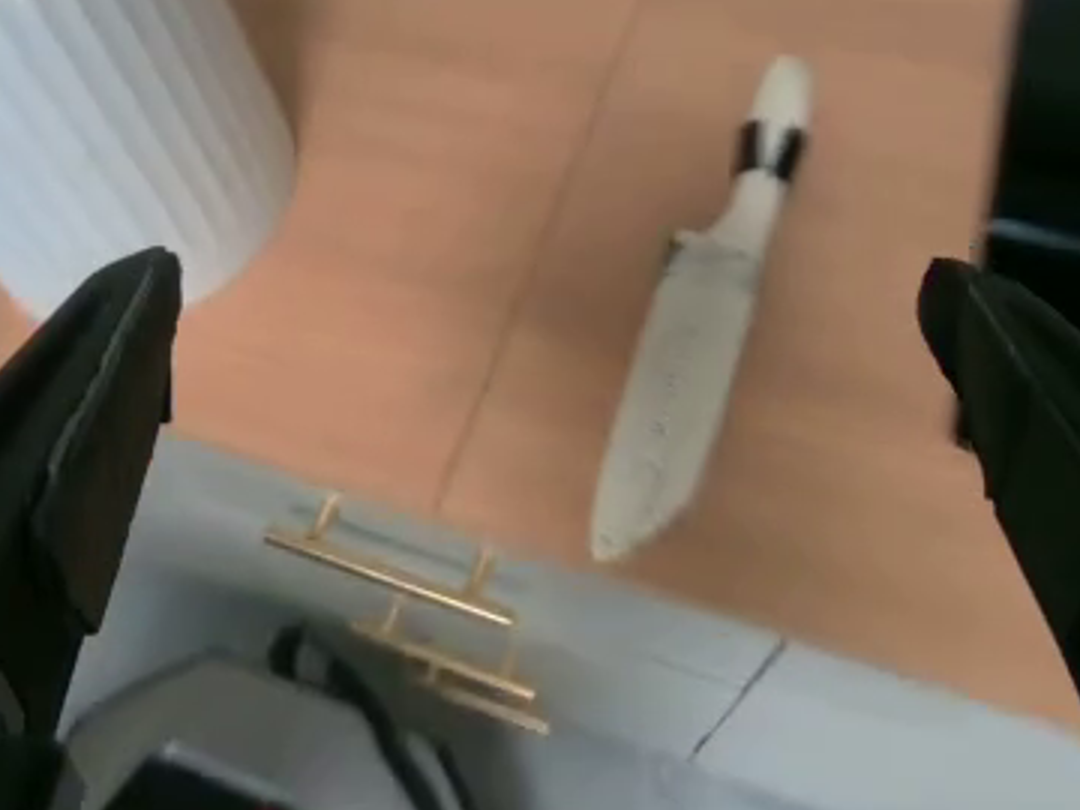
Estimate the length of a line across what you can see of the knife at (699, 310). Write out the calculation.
Physical size ≈ 4.2 cm
Opposite edges: (656, 297), (748, 325)
Size in pixels = √((748 − 656)² + (325 − 297)²) = 96 px
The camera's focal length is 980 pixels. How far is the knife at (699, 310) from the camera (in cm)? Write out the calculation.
Distance from the camera = focal length × physical size ÷ size in pixels = 980 × 4.2 ÷ 96 = 42.9 cm
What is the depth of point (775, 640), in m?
0.388
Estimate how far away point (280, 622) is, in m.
1.198
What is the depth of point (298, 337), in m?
0.463
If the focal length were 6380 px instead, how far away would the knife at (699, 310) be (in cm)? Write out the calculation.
Distance from the camera = focal length × physical size ÷ size in pixels = 6380 × 4.2 ÷ 96 = 279.1 cm
